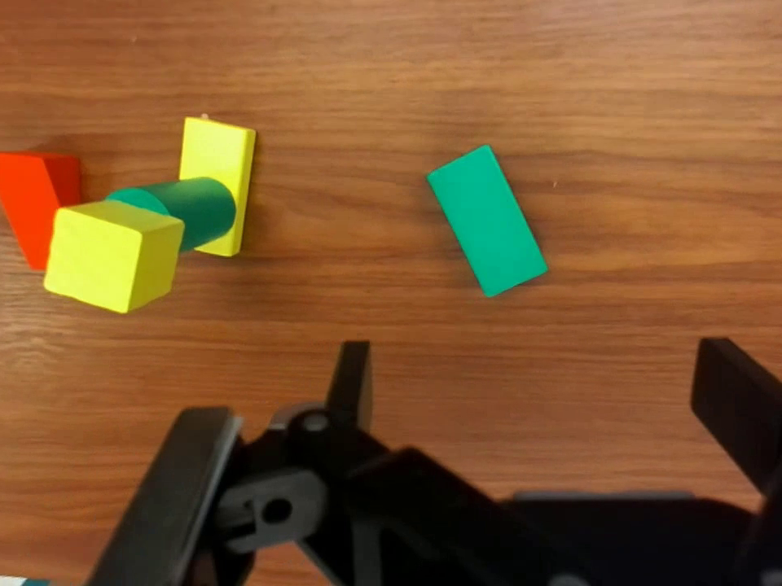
| the green block at <469, 184> - width | 0.03 m |
| the green block at <469, 184> size along longest axis | 0.06 m |
